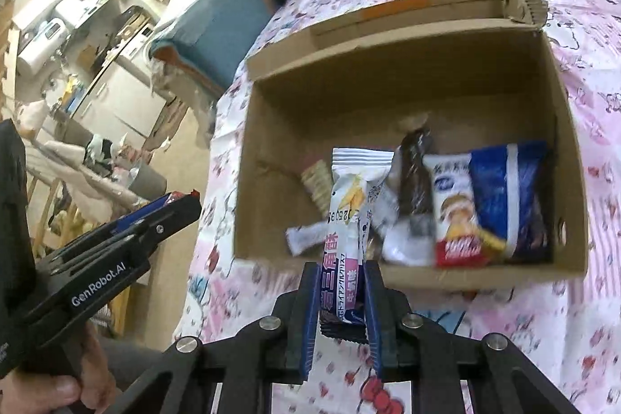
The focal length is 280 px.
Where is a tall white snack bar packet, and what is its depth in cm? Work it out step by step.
Location: (361, 171)
Edges: (347, 323), (363, 149)
Size in the image = sqrt((363 - 347)^2 + (323 - 149)^2) = 175 px
Physical size ≈ 8.1 cm
Distance = focal length * physical size / size in the image = 280 * 8.1 / 175 = 13.0 cm
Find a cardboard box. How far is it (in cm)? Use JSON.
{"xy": [468, 57], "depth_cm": 19.8}
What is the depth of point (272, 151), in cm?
29.3
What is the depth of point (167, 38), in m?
0.407
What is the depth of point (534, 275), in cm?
14.6
